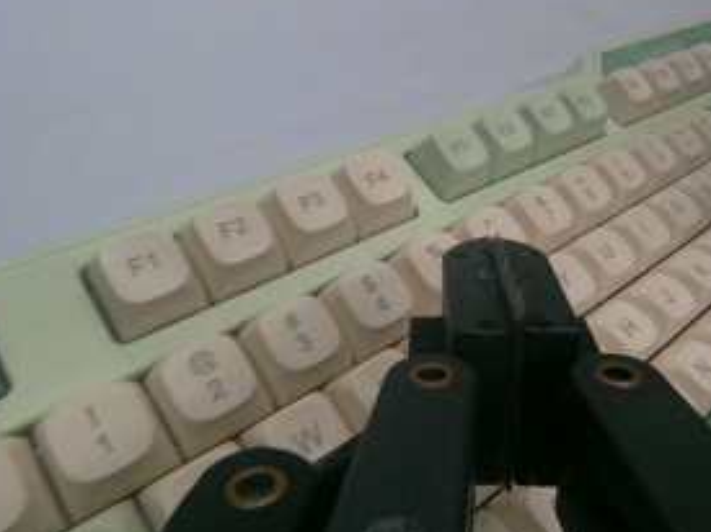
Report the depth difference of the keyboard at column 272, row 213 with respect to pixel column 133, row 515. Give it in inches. The extra depth of the keyboard at column 272, row 213 over pixel column 133, row 515 is 1.4 in.
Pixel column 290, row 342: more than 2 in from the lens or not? Yes.
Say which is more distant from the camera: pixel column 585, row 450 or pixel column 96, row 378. Ranking pixel column 585, row 450 and pixel column 96, row 378 by depth, the farther comes out as pixel column 96, row 378.
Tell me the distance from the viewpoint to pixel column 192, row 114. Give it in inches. From the lens, pixel column 192, row 114 is about 7.9 in away.
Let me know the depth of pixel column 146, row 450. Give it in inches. The camera sees pixel column 146, row 450 at a depth of 3.8 in.
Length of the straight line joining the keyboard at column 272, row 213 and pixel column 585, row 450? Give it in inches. The keyboard at column 272, row 213 and pixel column 585, row 450 are 3.4 in apart.
